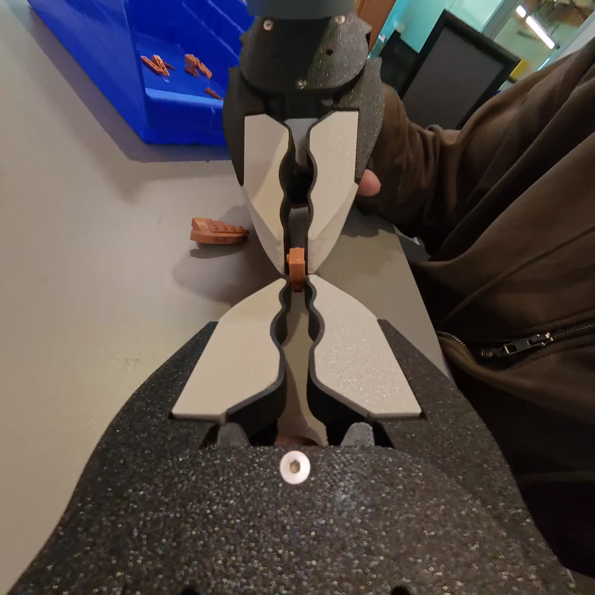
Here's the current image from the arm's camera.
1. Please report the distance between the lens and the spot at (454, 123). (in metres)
0.779 m
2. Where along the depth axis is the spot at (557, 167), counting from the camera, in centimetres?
21.3 cm
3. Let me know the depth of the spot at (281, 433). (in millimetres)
153 mm
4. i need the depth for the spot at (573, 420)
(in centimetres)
17.4 cm
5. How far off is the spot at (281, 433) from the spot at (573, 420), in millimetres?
203 mm
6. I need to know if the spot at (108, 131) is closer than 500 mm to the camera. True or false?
true
